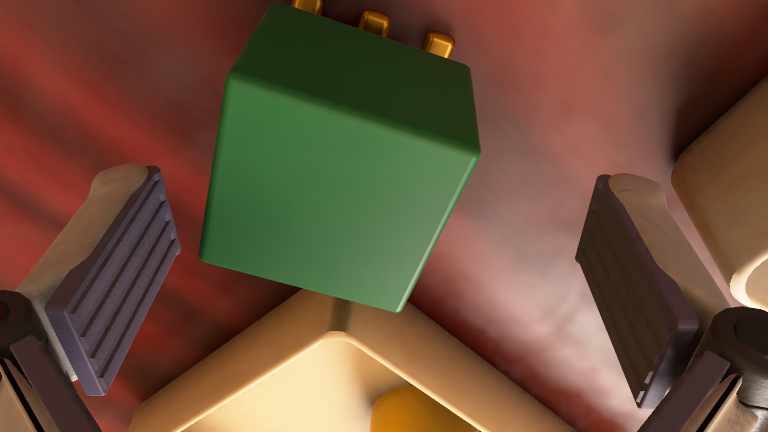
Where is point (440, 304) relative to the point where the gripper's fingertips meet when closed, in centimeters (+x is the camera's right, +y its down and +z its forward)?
(2.3, 3.5, 8.5)

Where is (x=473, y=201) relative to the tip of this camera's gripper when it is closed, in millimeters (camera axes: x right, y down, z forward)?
(31, -4, 53)

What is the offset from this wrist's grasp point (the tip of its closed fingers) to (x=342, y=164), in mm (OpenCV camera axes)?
(-7, -9, -23)

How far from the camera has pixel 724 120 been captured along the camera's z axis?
16.0 centimetres

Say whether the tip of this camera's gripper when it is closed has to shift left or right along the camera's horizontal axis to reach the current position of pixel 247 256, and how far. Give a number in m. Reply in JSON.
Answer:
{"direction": "left", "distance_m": 0.029}

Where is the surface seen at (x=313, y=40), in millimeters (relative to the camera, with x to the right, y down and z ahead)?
(-15, -37, 124)

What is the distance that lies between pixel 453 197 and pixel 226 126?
0.046 m

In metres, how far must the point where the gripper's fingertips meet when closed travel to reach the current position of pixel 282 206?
0.025

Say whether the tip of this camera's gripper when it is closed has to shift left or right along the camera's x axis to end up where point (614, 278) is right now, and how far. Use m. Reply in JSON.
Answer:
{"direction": "right", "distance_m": 0.049}

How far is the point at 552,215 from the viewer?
0.627 feet

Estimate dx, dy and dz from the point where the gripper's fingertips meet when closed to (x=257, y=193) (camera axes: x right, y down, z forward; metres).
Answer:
(-0.025, -0.003, -0.017)

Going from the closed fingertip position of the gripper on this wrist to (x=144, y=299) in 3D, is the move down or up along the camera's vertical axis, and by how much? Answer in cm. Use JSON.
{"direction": "down", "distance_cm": 1.9}

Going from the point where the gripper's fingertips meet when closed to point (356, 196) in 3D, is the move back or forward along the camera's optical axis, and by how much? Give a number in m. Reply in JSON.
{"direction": "back", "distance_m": 0.018}

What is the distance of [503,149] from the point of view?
0.580 ft

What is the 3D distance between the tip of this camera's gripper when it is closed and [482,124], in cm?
5.3

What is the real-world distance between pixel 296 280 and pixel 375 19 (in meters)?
0.070

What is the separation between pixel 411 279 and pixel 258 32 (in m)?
0.062

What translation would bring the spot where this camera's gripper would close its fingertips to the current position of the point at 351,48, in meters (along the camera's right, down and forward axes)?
(-0.006, -0.035, -0.010)

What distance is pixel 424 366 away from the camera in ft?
0.664

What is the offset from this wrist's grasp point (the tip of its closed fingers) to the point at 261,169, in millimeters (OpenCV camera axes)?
(-23, -8, -21)
